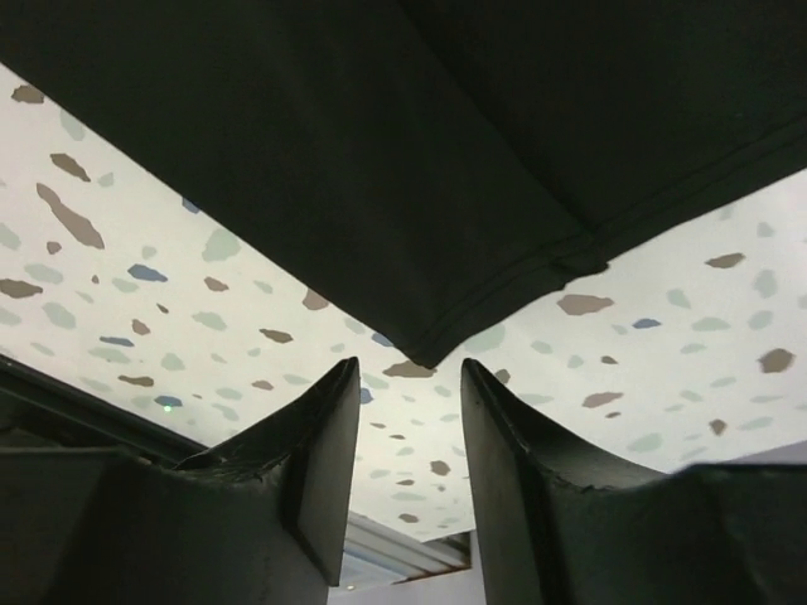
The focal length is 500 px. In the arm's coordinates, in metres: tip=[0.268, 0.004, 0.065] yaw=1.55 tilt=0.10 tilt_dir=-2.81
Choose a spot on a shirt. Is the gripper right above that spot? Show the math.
Shirt: at (441, 151)
Going straight down, the gripper lands at: (415, 251)
Gap right in the picture ≈ 0.008 m
Gap up in the picture ≈ 0.042 m
Picture right, in the arm's axes = (cos(yaw), sin(yaw)) = (cos(1.55), sin(1.55)) = (0.021, 1.000)
Picture up, in the arm's axes = (-sin(yaw), cos(yaw)) = (-1.000, 0.021)
Move = gap right × picture right + gap up × picture up = 0.008 × (0.021, 1.000) + 0.042 × (-1.000, 0.021) = (-0.042, 0.009) m
New position = tip + move = (0.268, 0.004) + (-0.042, 0.009) = (0.226, 0.013) m
Distance to move = √((-0.042)² + 0.009²) = 0.043 m
Lined up (within 0.02 m)? 0.043 ≥ 0.02, so no
